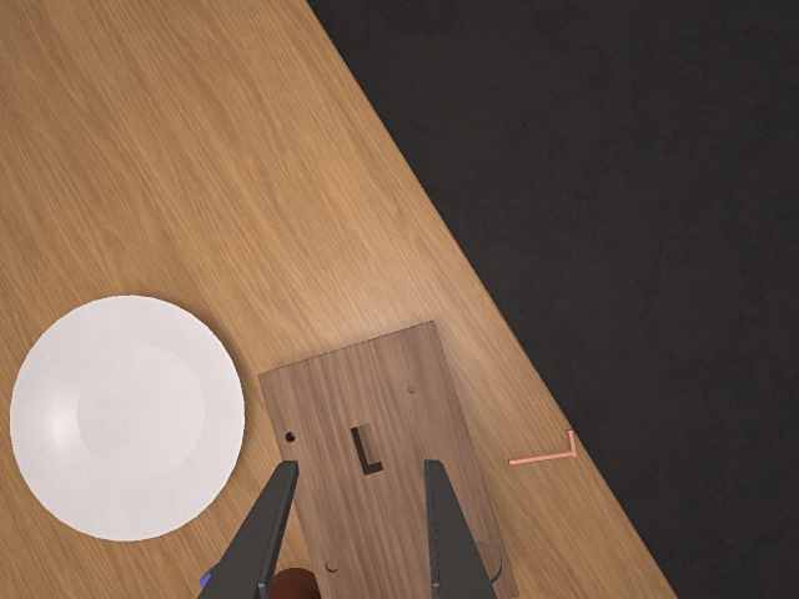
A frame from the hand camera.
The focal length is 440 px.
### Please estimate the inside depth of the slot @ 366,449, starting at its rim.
2.5 cm

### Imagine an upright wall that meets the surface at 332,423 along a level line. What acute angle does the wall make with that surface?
90°

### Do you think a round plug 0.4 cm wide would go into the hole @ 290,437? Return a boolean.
True

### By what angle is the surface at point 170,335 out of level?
25°

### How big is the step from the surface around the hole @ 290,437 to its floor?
1.5 cm

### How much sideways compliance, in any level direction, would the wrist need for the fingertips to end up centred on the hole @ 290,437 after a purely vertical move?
10.3 cm

